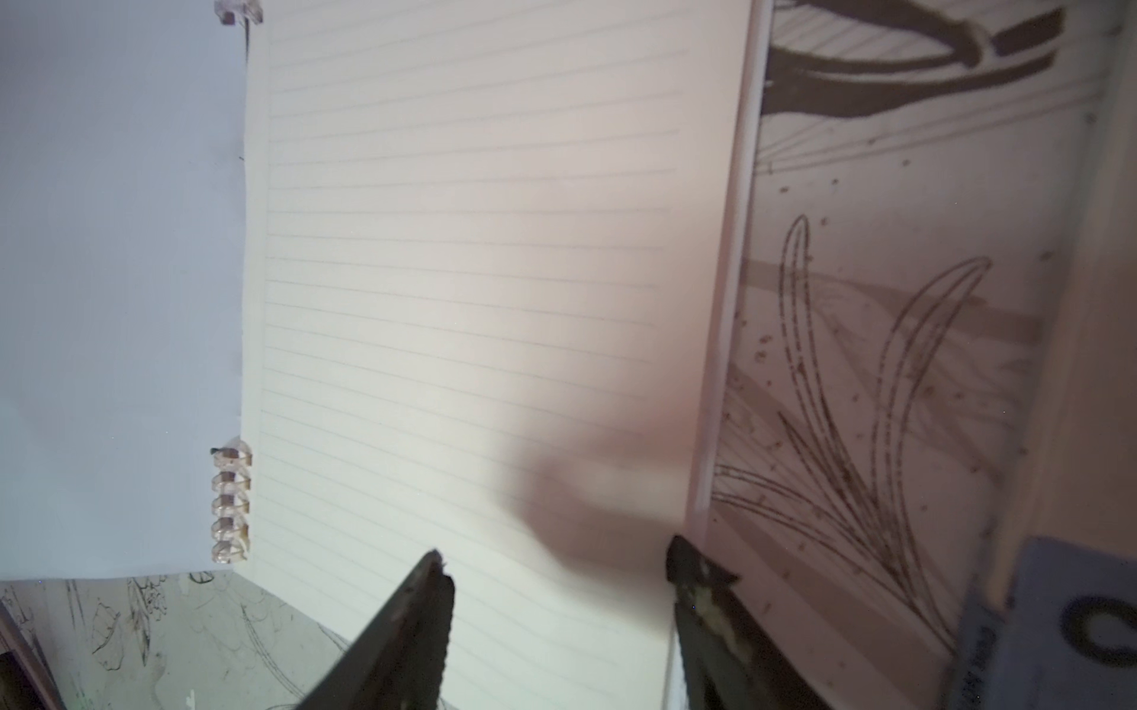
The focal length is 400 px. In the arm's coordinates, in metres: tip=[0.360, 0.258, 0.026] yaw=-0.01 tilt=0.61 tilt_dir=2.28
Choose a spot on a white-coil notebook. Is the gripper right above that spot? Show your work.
White-coil notebook: pixel (487, 151)
Spot straight below the gripper: (585, 545)
Offset right in the image ≈ -0.026 m
Offset up in the image ≈ 0.102 m
Image right, in the arm's axes = (cos(yaw), sin(yaw)) = (cos(-0.01), sin(-0.01)) = (1.000, -0.010)
Image up, in the arm's axes = (-sin(yaw), cos(yaw)) = (0.010, 1.000)
Move = offset right * image right + offset up * image up = -0.026 * (1.000, -0.010) + 0.102 * (0.010, 1.000) = (-0.025, 0.102) m
New position = tip + move = (0.360, 0.258) + (-0.025, 0.102) = (0.335, 0.360) m
Length of the move = sqrt((-0.025)^2 + 0.102^2) = 0.105 m
Lined up (within 0.02 m)? 0.105 >= 0.02, so no
